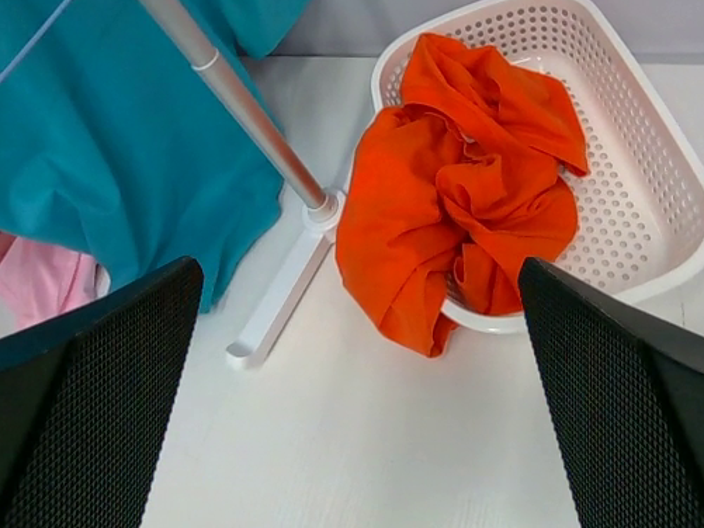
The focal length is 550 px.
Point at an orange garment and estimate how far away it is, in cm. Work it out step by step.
Location: (472, 195)
Edge pixels: (355, 150), (560, 253)
Size in the image = √((560 − 355)² + (253 − 150)²) = 229 px
Actual size ≈ 20.9 cm
Distance from the camera = focal length × actual size / size in the image = 550 × 20.9 / 229 = 50.2 cm
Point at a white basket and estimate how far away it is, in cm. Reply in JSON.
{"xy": [669, 167], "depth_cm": 46.4}
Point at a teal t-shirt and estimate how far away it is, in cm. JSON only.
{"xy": [65, 97], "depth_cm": 51.3}
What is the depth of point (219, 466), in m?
0.518
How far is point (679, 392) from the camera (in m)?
0.074
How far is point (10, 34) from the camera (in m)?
0.469
